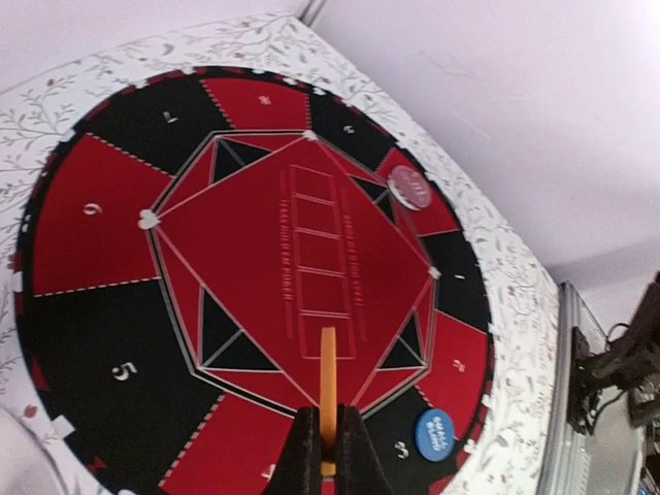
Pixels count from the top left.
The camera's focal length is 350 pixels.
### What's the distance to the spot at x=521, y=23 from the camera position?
405 millimetres.

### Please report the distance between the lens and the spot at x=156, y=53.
315 millimetres.

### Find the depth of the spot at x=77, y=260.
193 millimetres.

